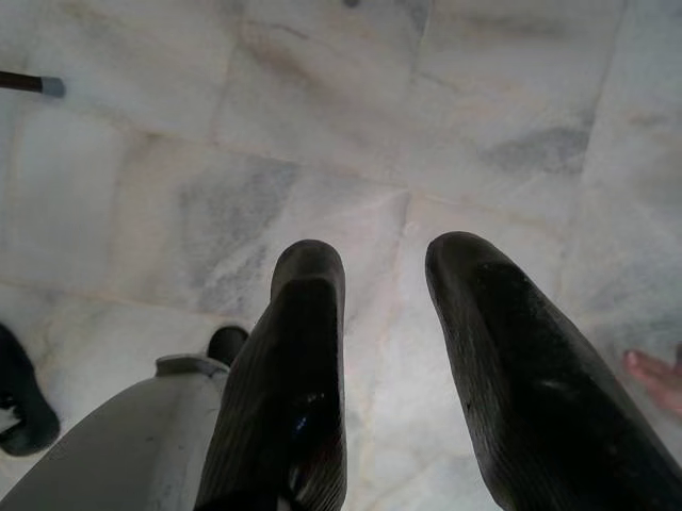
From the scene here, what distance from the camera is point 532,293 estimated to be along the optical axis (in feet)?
0.223

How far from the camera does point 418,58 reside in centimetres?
66.7

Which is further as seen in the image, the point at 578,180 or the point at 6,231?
the point at 578,180

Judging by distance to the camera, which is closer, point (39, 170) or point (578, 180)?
point (39, 170)

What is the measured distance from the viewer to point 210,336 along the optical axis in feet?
2.053

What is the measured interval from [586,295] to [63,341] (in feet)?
2.626

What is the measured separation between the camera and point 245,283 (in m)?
0.634

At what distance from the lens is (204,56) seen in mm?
625

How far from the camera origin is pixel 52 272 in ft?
1.971

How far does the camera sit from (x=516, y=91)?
69.0 cm

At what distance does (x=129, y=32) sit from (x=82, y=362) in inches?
18.65

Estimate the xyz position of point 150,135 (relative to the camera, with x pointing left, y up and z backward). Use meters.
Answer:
(0.273, 0.162, -0.614)

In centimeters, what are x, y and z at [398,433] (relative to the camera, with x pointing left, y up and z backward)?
(-8.6, -28.3, -65.9)

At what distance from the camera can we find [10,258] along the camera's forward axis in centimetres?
58.7

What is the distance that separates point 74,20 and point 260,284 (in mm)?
453

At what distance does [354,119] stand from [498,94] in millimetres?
238

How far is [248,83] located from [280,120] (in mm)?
71

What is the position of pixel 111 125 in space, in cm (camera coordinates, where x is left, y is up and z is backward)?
(32.6, 17.5, -60.7)

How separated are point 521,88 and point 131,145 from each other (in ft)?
1.978

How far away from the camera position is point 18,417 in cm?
58.4
